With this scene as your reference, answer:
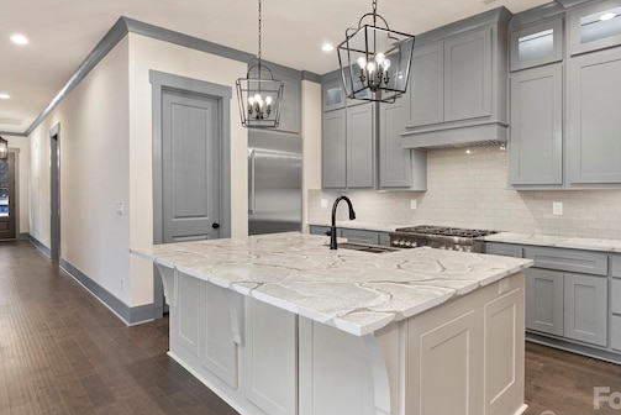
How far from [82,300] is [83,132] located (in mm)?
2104

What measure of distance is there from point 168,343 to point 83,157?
121 inches

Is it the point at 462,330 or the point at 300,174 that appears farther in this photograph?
the point at 300,174

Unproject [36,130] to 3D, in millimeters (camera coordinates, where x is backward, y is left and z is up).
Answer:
(-9147, 6123, 1738)

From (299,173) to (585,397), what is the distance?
3.79m

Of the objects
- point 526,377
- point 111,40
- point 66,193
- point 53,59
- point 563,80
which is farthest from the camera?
point 66,193

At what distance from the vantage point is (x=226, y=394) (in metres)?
2.48

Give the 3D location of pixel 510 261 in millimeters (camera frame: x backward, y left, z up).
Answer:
(-2077, -1057, -282)

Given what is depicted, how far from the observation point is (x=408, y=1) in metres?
3.33

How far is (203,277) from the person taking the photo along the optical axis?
73.0 inches

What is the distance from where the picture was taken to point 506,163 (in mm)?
3889

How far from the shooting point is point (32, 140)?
9.76 m

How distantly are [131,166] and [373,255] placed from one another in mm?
2646

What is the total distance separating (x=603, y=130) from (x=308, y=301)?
2.99 meters

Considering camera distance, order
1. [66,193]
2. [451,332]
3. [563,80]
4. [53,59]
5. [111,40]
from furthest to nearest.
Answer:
[66,193] > [53,59] > [111,40] > [563,80] > [451,332]

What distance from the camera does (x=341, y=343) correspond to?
1675mm

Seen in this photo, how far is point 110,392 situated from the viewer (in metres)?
2.65

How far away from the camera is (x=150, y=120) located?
12.9ft

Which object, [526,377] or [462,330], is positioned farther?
[526,377]

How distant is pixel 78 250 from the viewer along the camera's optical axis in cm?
564

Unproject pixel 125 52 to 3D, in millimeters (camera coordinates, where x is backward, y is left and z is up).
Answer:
(-3847, 1764, 1483)

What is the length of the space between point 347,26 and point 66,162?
15.6 feet

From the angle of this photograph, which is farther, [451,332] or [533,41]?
[533,41]
